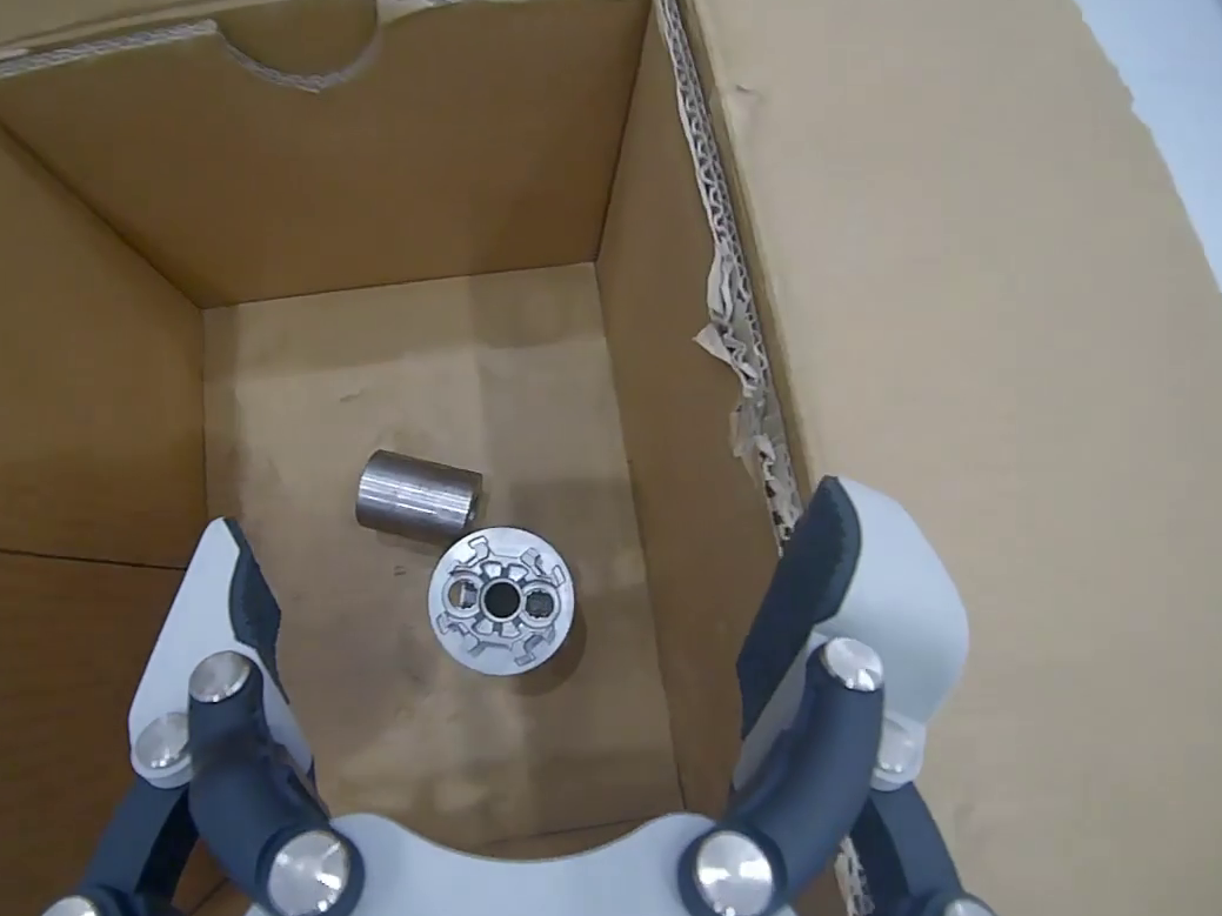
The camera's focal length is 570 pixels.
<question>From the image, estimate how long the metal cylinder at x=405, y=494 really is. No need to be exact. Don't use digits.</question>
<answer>Five centimetres</answer>
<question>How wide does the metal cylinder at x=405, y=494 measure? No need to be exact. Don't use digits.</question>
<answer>Three centimetres</answer>
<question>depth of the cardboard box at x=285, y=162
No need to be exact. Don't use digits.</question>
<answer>Twenty-one centimetres</answer>
